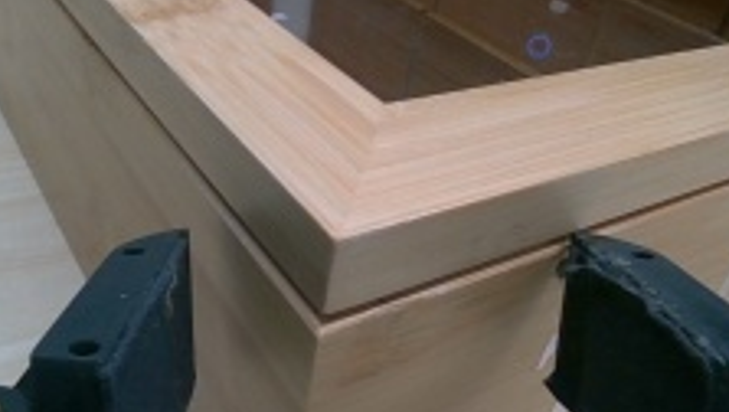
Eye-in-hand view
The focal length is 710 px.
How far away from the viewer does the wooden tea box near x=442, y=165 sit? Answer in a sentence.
The camera depth at the wooden tea box near x=442, y=165 is 8.5 cm.
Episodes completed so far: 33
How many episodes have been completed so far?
So far, 33 episodes have been completed.
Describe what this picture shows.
A robot gripper's two dark fingers are positioned around the corner of a closed light wooden box with a see-through panel in its lid.
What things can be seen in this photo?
A light wooden box with a clear panel in its lid, two dark gripper fingers, and a pale surface are in view.
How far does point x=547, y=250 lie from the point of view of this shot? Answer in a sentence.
Seen from the camera, point x=547, y=250 lies at a depth of 9.3 cm.
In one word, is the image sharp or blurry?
Blurry
